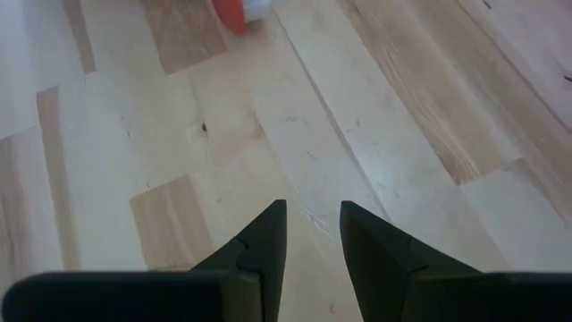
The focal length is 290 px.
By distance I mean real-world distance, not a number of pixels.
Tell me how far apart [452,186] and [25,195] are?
0.26 meters

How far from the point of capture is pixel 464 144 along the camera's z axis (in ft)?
0.56

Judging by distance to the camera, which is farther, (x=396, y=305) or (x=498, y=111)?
(x=498, y=111)

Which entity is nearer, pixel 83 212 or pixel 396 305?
pixel 396 305

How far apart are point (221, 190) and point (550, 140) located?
19.6cm

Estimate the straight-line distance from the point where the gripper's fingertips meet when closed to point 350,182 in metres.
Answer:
0.07

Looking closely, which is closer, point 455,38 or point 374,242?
point 374,242

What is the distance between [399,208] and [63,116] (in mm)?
227

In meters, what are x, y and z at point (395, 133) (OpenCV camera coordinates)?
(0.067, -0.017, 0.177)

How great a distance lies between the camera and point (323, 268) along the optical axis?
0.16 metres

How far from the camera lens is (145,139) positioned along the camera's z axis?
0.616 feet

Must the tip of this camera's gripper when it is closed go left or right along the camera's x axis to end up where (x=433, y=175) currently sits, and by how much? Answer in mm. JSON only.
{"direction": "right", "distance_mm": 75}

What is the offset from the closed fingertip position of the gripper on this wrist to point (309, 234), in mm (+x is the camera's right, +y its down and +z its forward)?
(3, 22, 53)

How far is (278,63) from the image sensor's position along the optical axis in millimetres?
200

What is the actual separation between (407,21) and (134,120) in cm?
20.2

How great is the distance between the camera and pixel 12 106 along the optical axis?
0.667 ft

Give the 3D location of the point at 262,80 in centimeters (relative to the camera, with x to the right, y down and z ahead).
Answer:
(-1.6, -5.4, 19.6)

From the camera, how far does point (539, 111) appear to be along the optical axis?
0.17 metres

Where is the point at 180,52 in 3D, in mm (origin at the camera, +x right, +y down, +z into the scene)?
(-77, -79, 209)

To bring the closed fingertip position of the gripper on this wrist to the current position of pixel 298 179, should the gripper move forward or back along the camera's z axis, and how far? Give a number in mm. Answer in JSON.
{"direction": "forward", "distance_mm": 63}

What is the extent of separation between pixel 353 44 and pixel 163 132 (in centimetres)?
14.2

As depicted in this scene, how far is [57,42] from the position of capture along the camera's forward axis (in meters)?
0.22

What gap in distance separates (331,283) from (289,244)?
0.099 feet

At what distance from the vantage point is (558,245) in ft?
0.50

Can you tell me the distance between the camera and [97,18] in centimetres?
22.6
